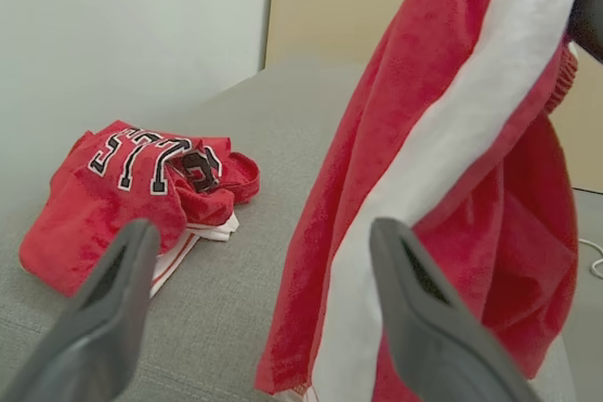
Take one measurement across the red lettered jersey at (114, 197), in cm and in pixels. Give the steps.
True span ≈ 20.1 cm
Edge pixels: (24, 238), (231, 146)
Apparent span = sqrt((231 - 24)^2 + (238 - 146)^2) = 227 px
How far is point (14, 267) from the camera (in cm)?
43.9
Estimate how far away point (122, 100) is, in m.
1.03
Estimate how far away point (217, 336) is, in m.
0.39
